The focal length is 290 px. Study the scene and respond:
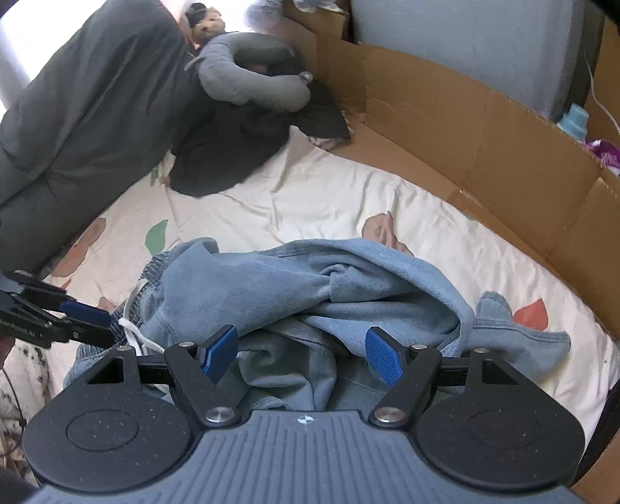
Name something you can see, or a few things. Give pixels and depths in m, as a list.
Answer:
- leg hem (543,341): 0.274 m

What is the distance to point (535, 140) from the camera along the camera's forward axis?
30.4 centimetres

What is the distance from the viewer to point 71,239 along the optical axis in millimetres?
570

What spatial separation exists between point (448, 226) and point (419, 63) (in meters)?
0.312

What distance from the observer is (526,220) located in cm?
39.6

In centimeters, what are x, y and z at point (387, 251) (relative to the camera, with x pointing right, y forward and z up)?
(8.0, 27.5, 1.6)

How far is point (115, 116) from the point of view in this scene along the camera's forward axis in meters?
0.494

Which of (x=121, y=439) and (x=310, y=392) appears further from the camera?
(x=310, y=392)

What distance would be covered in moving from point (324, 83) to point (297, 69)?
8.2 centimetres

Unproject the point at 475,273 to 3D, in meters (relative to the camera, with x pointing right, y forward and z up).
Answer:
(0.263, 0.395, -0.008)

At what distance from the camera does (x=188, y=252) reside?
35.7 cm

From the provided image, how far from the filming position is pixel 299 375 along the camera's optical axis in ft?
1.056

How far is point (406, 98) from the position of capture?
49.8 cm

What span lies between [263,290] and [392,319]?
13.4 centimetres

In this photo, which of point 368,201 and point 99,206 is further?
point 99,206

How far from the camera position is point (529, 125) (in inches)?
11.80

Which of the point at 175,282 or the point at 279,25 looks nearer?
the point at 175,282

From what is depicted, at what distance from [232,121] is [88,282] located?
450 millimetres
